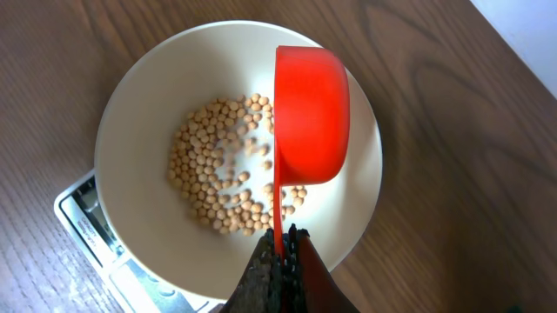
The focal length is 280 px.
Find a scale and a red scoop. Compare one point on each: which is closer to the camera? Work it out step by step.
Scale: pixel (144, 295), depth ≈ 22.7 cm
Red scoop: pixel (312, 96), depth ≈ 9.9 cm
Compare the depths: 9.9 < 22.7
Answer: red scoop
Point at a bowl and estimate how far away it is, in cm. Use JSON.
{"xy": [211, 62], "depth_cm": 19.2}
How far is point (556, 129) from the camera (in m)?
0.301
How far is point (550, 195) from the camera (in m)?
0.291
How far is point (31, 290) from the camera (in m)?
0.235
